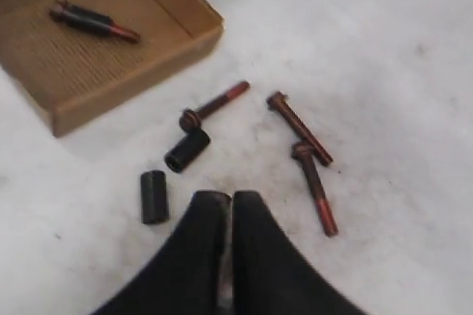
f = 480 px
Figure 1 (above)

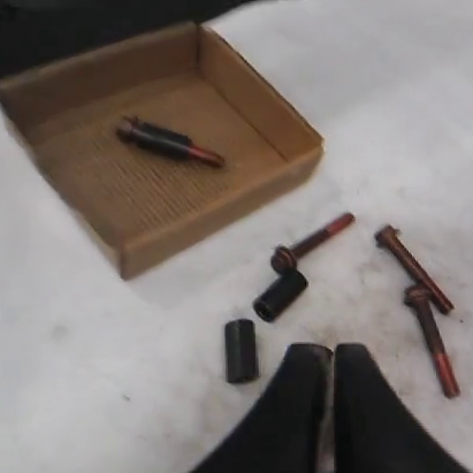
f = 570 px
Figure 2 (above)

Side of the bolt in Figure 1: right.
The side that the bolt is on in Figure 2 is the right.
